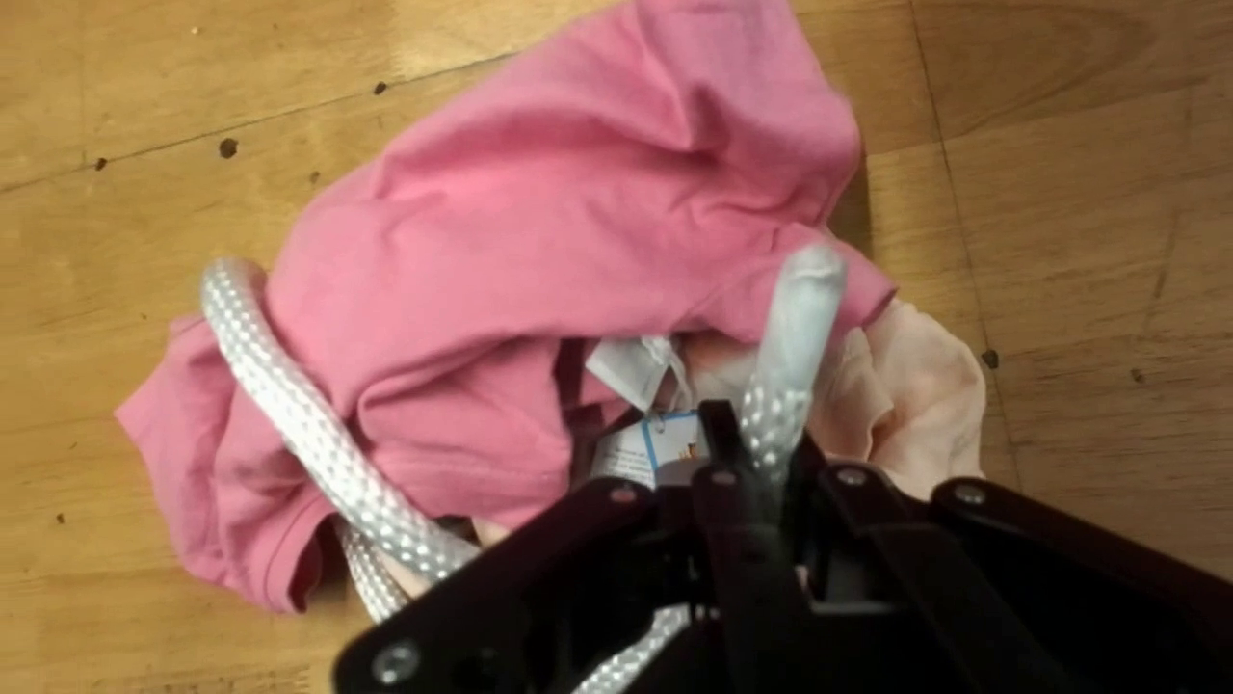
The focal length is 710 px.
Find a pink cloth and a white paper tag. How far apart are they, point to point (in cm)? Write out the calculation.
Pink cloth: at (589, 208), depth ≈ 16.7 cm
White paper tag: at (622, 362), depth ≈ 16.1 cm
Difference across the image ≈ 3.7 cm
Depth difference = 16.7 - 16.1 = 0.6 cm
Total distance = √(difference across the image² + depth difference²) = √(3.7² + 0.6²) = 3.7 cm
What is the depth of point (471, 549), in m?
0.193
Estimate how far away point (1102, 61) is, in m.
0.239
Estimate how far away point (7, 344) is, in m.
0.332
